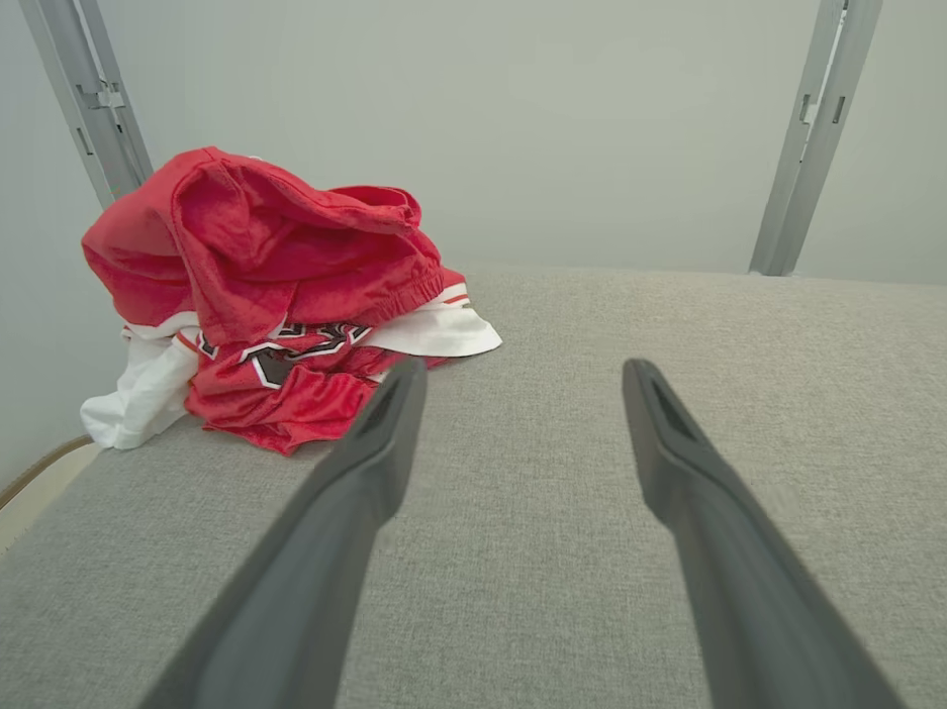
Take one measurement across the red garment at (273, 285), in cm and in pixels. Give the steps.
Real size ~ 15.5 cm
Opposite edges: (190, 345), (405, 192)
Size in the image = sqrt((405 - 190)**2 + (345 - 192)**2) = 264 px
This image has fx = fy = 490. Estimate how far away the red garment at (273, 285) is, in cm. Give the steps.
Depth = focal length * real size / size in the image = 490 * 15.5 / 264 = 28.8 cm
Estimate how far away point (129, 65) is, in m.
0.69
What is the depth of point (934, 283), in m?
0.78
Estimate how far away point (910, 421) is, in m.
0.30
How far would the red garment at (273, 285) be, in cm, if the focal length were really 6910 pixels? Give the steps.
Depth = focal length * real size / size in the image = 6910 * 15.5 / 264 = 405.7 cm
